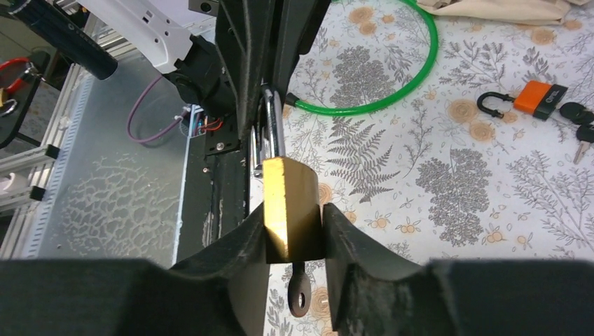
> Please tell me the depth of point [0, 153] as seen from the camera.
Around 36.4 in
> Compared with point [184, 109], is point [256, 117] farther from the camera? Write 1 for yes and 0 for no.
0
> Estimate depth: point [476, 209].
Around 14.6 in
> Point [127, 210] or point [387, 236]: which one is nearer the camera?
Point [387, 236]
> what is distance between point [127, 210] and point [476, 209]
Around 22.6 in
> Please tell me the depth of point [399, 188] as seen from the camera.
Around 16.3 in
